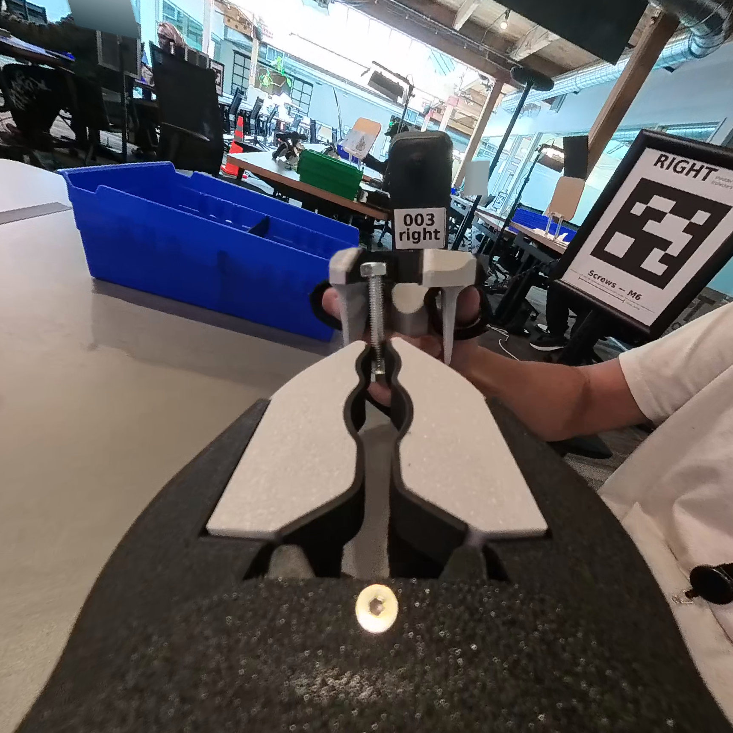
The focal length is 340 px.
Q1. how far is the point at (117, 502) from the point at (696, 252) in real life
[inches] Roughly is fine.
A1. 34

Q2. What's the depth to the point at (668, 150)? [inches] Roughly is fine.
A2. 23

Q3. What's the depth of the point at (92, 573) in this frame? [inches] Roughly is fine.
A3. 7

